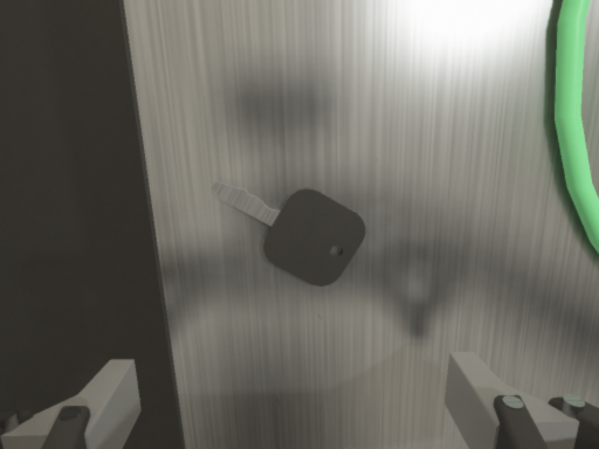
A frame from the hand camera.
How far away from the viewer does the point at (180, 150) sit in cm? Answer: ~12.1 cm
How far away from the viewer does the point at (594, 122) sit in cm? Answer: ~12.4 cm
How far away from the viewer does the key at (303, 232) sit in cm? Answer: ~12.7 cm
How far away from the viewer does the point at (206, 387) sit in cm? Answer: ~14.4 cm
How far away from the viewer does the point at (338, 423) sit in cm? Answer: ~15.1 cm
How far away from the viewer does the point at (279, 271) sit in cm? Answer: ~13.3 cm
